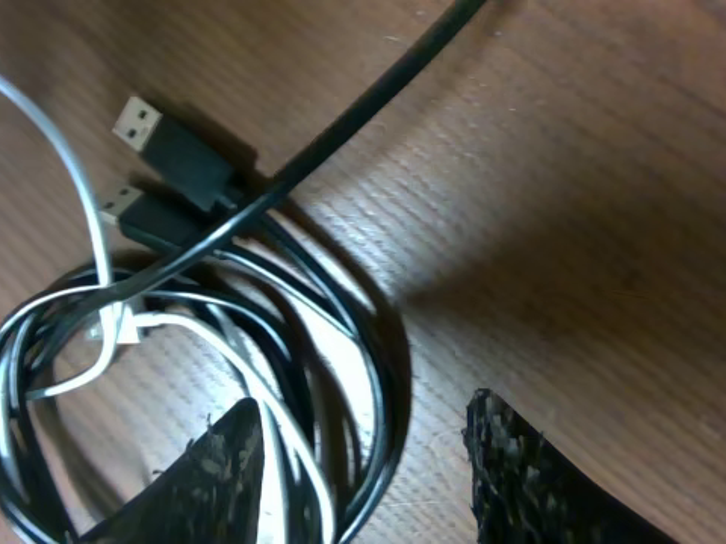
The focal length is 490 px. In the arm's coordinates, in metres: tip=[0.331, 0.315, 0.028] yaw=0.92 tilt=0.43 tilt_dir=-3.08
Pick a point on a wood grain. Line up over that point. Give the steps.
Wood grain: pixel (581, 201)
Where the gripper would land: (388, 396)
Offset right in the picture ≈ 0.042 m
Offset up in the picture ≈ 0.049 m
Picture right, in the arm's axes = (cos(yaw), sin(yaw)) = (cos(0.92), sin(0.92)) = (0.606, 0.796)
Picture up, in the arm's axes = (-sin(yaw), cos(yaw)) = (-0.796, 0.606)
Move = offset right × picture right + offset up × picture up = 0.042 × (0.606, 0.796) + 0.049 × (-0.796, 0.606) = (-0.014, 0.063) m
Goal = tip + move = (0.331, 0.315) + (-0.014, 0.063) = (0.317, 0.378) m
Distance to move = √((-0.014)² + 0.063²) = 0.065 m
Already lined up (within 0.02 m)? 0.065 ≥ 0.02, so no
